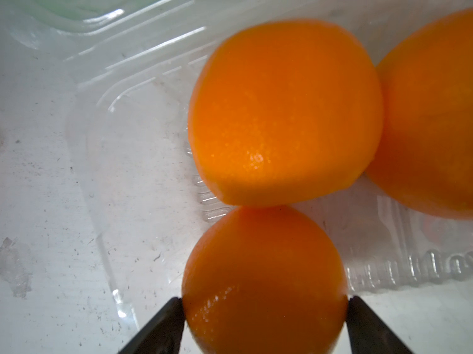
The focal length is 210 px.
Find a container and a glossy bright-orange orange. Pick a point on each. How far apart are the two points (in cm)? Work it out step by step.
Container: at (133, 50), depth ≈ 14.3 cm
Glossy bright-orange orange: at (264, 290), depth ≈ 7.8 cm
Difference in the image plane ≈ 15.1 cm
Depth difference = 14.3 - 7.8 = 6.5 cm
Total distance = sqrt(difference in the image plane^2 + depth difference^2) = sqrt(15.1^2 + 6.5^2) = 16.4 cm
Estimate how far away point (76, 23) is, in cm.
14.9
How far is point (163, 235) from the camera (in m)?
0.154
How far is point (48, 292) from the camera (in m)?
0.179
